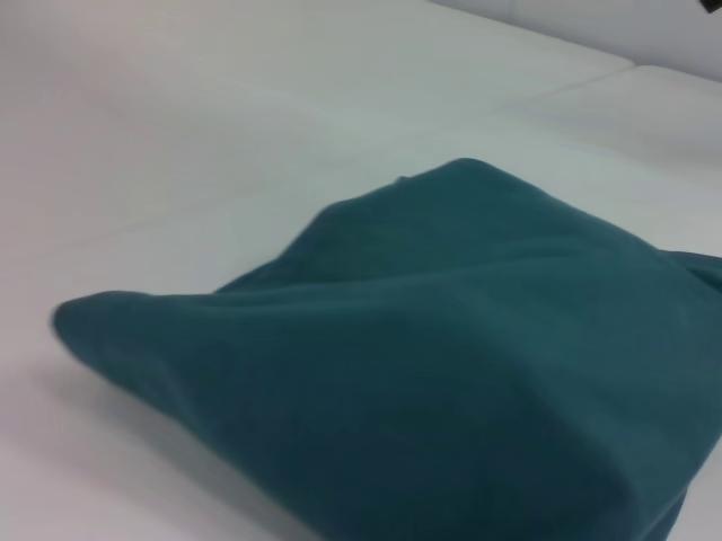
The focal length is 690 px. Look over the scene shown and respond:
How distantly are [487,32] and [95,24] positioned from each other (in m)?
0.48

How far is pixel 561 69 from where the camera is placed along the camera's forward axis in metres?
0.78

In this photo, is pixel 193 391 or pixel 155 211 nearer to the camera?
pixel 193 391

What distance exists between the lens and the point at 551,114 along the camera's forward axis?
25.65 inches

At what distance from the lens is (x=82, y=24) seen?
765 mm

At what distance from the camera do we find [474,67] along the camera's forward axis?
762 millimetres

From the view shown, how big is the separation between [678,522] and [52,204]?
376mm

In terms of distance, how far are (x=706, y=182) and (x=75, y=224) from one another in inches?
18.18

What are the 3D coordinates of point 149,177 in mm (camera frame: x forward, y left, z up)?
(470, 139, 67)

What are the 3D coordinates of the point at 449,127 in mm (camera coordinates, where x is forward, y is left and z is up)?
(597, -83, 128)

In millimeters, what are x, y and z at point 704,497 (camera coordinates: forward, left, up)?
(272, -138, -87)

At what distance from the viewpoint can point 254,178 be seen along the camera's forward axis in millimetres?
481

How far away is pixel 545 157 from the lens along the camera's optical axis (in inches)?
21.98

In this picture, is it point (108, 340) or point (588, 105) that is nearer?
point (108, 340)

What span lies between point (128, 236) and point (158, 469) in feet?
0.59

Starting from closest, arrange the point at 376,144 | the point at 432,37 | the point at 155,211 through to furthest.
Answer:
the point at 155,211 < the point at 376,144 < the point at 432,37

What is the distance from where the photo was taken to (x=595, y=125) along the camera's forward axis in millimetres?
634

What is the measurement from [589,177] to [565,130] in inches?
4.04

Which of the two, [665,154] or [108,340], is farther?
[665,154]

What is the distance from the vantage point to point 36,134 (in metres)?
0.51

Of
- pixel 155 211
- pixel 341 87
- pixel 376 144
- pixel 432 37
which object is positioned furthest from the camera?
pixel 432 37

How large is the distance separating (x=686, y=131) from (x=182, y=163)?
45.9 cm

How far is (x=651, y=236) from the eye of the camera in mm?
456
